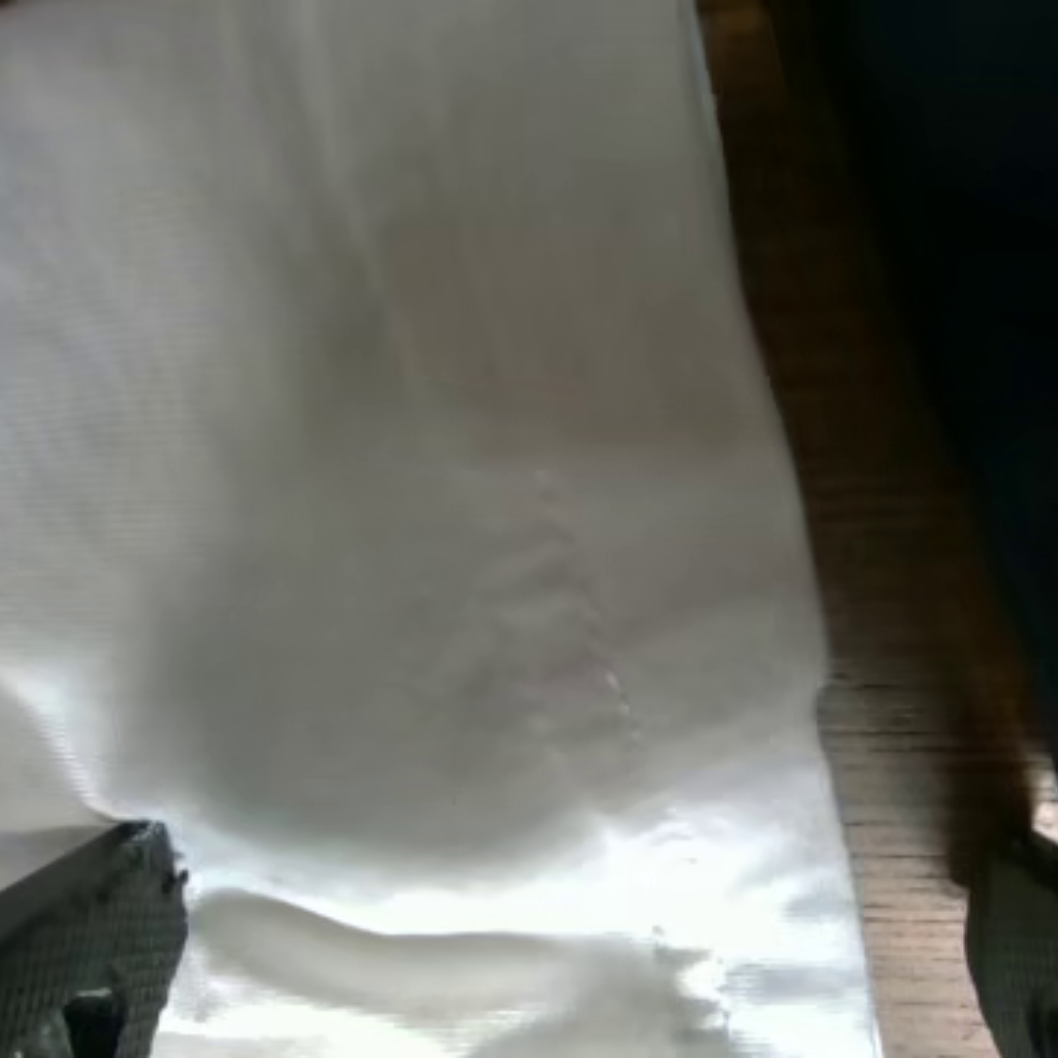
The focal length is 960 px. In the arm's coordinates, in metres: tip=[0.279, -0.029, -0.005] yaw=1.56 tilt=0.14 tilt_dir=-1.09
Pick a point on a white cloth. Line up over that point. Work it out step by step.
White cloth: pixel (318, 530)
Where the gripper would land: (581, 817)
Error right in the image ≈ -0.025 m
Error up in the image ≈ 0.033 m
Image right, in the arm's axes = (cos(yaw), sin(yaw)) = (cos(1.56), sin(1.56)) = (0.011, 1.000)
Image up, in the arm's axes = (-sin(yaw), cos(yaw)) = (-1.000, 0.011)
Move = error right · image right + error up · image up = -0.025 · (0.011, 1.000) + 0.033 · (-1.000, 0.011) = (-0.033, -0.025) m
Goal = tip + move = (0.279, -0.029) + (-0.033, -0.025) = (0.246, -0.054) m
Distance to move = √((-0.033)² + (-0.025)²) = 0.041 m
Lined up to begin with (within 0.02 m)? 0.041 ≥ 0.02, so no
